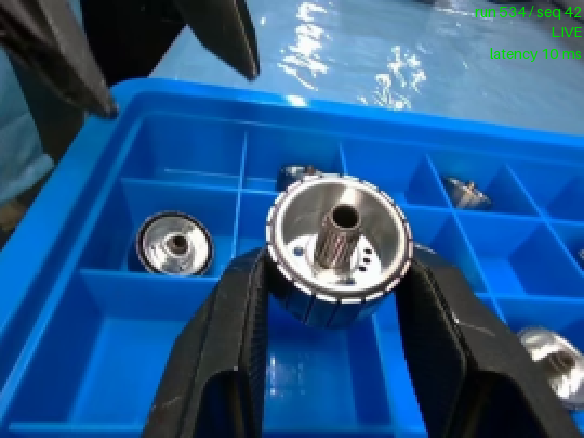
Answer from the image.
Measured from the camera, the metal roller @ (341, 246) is 8.3 cm away.
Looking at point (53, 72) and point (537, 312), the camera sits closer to point (53, 72).
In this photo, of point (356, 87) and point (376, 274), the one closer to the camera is point (376, 274).
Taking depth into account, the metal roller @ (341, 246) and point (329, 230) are 0.5 cm apart.
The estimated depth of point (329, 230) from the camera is 8.3 cm.
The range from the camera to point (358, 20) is 49.3 cm.
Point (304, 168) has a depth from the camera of 20.0 cm.
